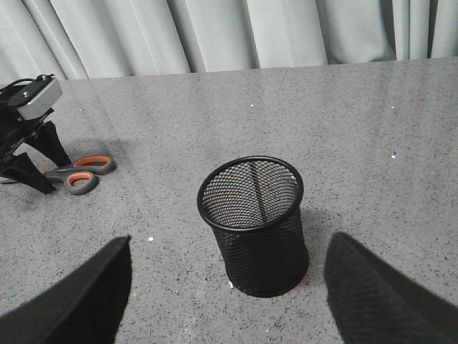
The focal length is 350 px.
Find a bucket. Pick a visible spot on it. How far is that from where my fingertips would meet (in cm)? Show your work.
Where the fingertips would meet: pixel (233, 259), depth: about 11.7 cm
Bucket: pixel (261, 229), depth: about 26.2 cm
Ahead = object depth - fingertip depth = 26.2 - 11.7 = 14.5 cm
Right of the fingertips: about 2.2 cm
Down from the fingertips: about 1.7 cm
Straight-line distance = sqrt(ahead^2 + right^2 + down^2) = sqrt(14.5^2 + 2.2^2 + 1.7^2) = 14.8 cm
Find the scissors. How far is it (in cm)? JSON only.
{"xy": [82, 173], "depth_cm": 51.2}
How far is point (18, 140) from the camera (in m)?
0.447
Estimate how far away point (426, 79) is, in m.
0.534
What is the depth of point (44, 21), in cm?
76.9
